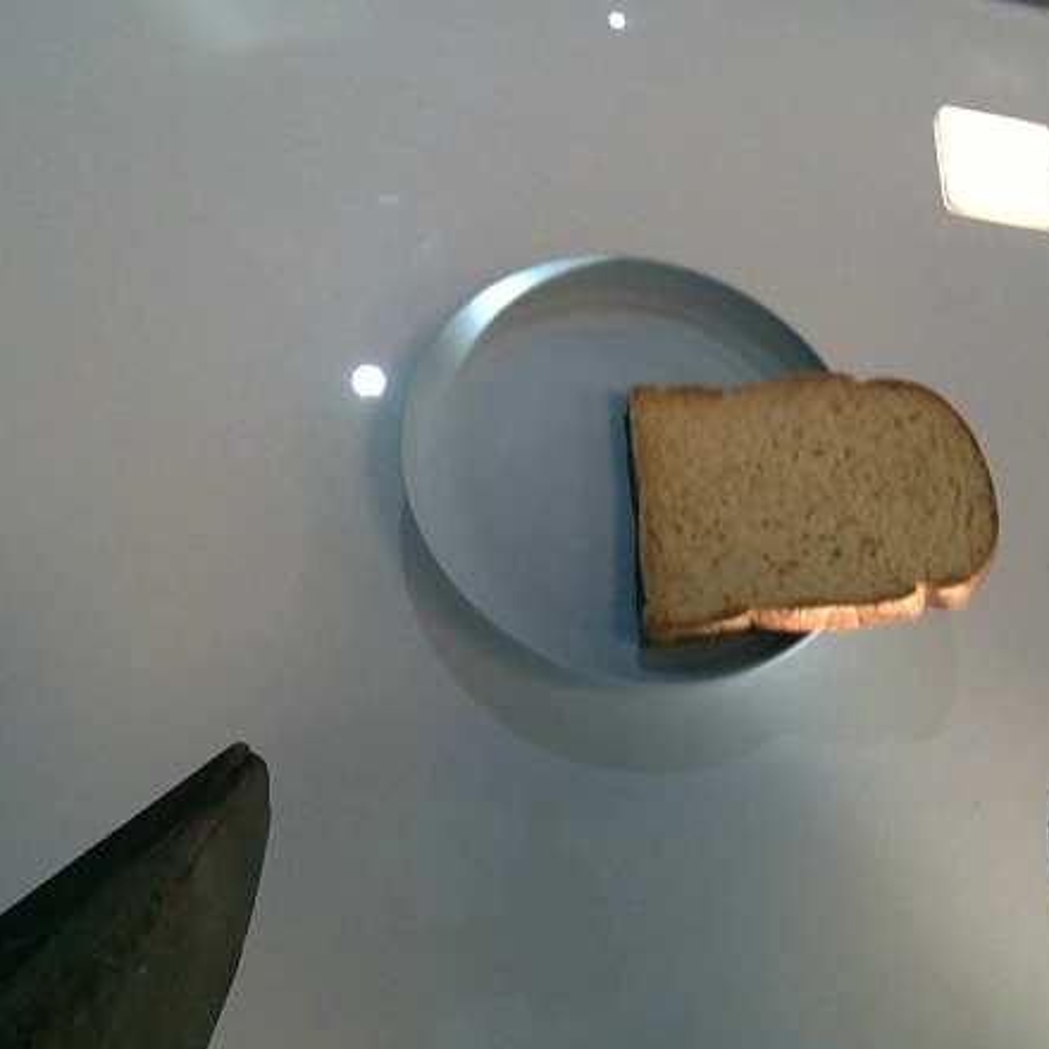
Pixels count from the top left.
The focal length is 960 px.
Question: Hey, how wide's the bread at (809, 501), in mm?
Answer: About 142 mm

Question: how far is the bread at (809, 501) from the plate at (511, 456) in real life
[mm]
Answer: About 123 mm

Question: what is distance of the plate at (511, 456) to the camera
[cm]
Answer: About 40.0 cm

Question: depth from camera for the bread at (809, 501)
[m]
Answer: About 0.379 m

